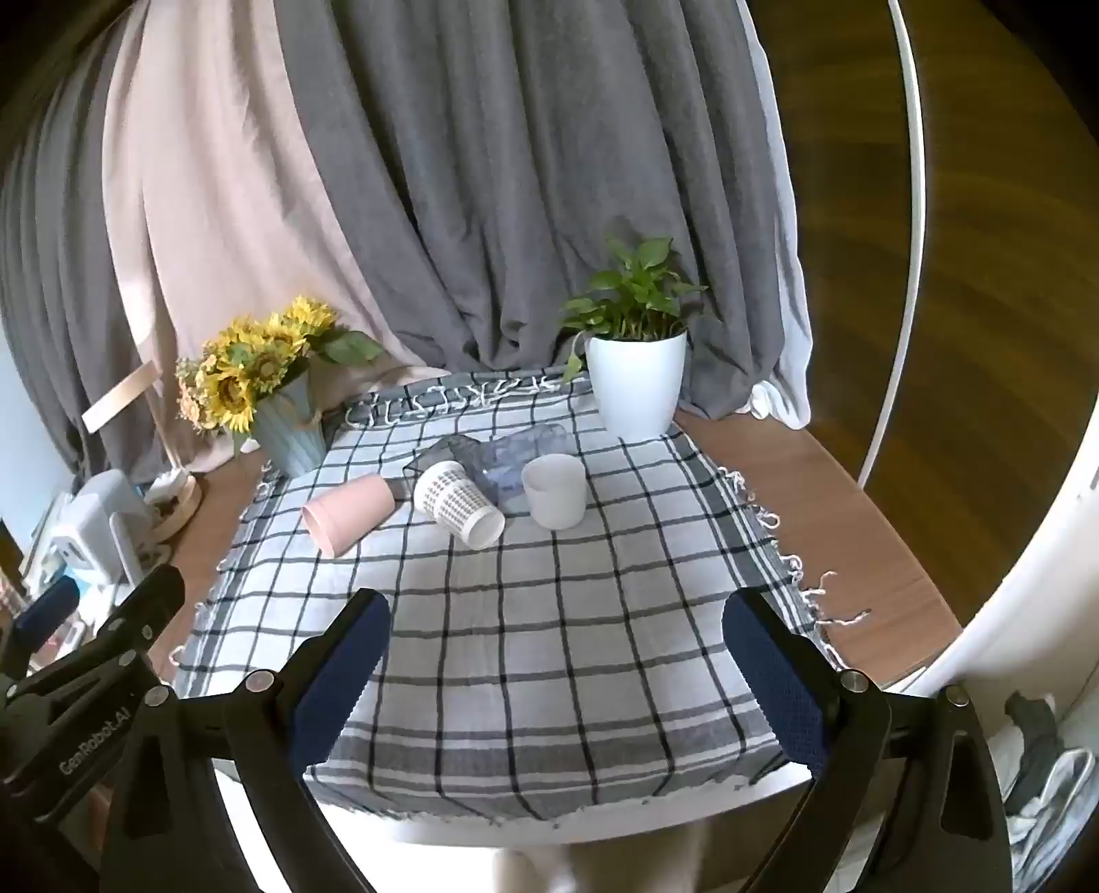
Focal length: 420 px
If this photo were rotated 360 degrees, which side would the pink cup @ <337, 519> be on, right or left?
left
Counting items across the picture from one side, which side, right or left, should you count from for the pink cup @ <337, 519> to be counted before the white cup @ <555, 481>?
left
